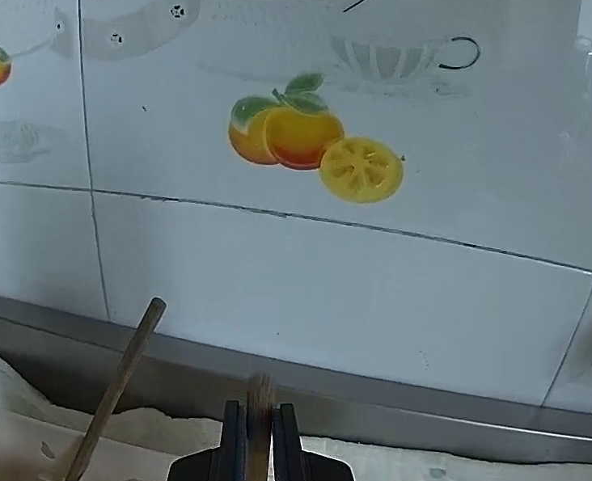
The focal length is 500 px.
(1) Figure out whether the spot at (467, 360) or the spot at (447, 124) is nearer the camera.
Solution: The spot at (447, 124)
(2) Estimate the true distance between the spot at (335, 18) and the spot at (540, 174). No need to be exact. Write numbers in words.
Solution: Fourteen centimetres
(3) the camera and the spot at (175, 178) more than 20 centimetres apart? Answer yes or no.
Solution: Yes
